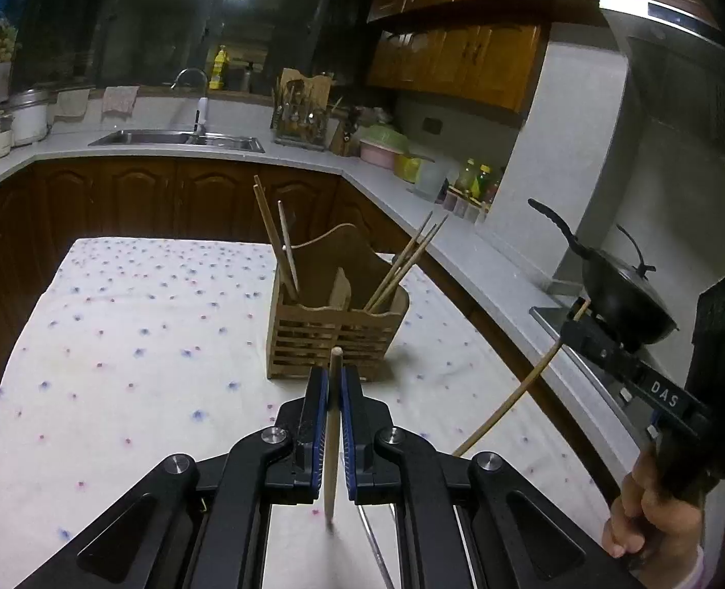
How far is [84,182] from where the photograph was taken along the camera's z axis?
33.54 inches

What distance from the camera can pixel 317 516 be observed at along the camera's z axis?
242 mm

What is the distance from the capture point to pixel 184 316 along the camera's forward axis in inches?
15.58

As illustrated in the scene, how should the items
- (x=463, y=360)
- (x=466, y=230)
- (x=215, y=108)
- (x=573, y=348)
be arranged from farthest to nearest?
(x=215, y=108) → (x=466, y=230) → (x=463, y=360) → (x=573, y=348)

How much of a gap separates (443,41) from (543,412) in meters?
1.46

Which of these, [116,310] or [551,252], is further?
[551,252]

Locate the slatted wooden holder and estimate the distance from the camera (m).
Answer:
(335, 338), 0.353 m

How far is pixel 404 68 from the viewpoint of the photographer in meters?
1.32

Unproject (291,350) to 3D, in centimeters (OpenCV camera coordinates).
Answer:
(-8.0, 6.4, 34.8)

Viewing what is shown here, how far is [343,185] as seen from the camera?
1320 mm

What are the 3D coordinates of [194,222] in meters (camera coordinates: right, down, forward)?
(-0.716, -0.314, 1.192)

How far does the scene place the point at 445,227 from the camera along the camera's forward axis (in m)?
0.99

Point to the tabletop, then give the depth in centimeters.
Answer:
[140, 347], 32.2 centimeters

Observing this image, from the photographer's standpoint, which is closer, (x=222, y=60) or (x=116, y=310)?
(x=116, y=310)

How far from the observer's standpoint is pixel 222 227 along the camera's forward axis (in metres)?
1.26

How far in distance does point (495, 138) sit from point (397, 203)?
0.65 meters

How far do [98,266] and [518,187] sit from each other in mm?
1123

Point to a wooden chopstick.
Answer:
(331,439)

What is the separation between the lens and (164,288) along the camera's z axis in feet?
1.40

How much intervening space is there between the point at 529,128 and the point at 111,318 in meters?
1.18
